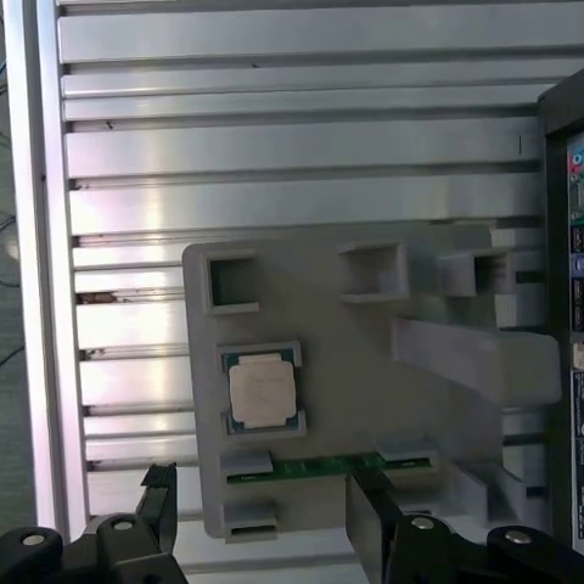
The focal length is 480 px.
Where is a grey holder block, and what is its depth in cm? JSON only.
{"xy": [511, 368], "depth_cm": 19.8}
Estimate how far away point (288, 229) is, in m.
0.338
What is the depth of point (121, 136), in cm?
33.2
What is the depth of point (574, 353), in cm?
32.6
